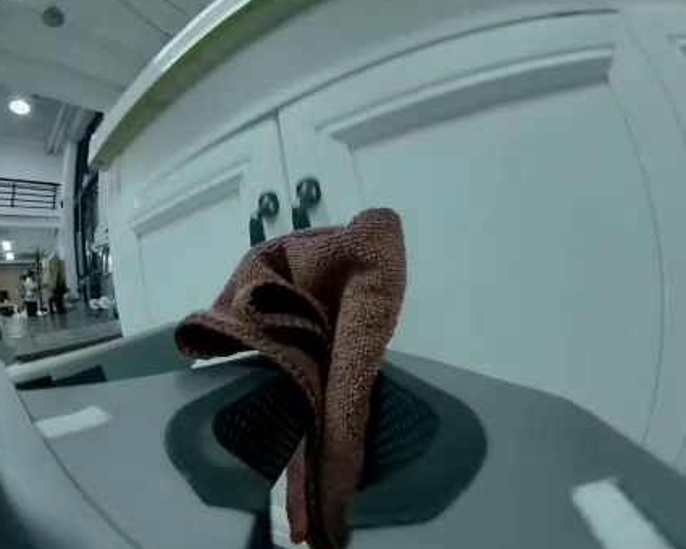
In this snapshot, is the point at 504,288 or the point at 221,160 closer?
the point at 504,288

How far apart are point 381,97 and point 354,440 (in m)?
0.186

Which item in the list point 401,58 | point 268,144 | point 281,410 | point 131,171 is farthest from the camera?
point 131,171

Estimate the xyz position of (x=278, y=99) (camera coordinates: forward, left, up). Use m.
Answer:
(0.161, 0.053, 0.140)

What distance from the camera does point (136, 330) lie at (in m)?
0.287

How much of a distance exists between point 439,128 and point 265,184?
0.135 metres

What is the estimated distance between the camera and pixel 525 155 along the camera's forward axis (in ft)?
0.380

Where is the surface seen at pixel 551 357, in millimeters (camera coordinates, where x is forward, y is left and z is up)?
(129, -131, -58)

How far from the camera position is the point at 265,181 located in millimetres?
178

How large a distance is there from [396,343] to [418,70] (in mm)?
184

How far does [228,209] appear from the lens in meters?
0.203

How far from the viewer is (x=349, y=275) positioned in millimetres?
85

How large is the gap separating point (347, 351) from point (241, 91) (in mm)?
231

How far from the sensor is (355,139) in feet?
0.492

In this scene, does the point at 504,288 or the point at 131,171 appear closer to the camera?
the point at 504,288

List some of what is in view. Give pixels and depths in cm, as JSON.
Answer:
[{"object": "cloth", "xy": [318, 322], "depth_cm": 9.1}]

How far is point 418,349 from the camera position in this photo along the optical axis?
15.8 centimetres

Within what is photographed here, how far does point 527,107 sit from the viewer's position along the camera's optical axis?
0.356ft
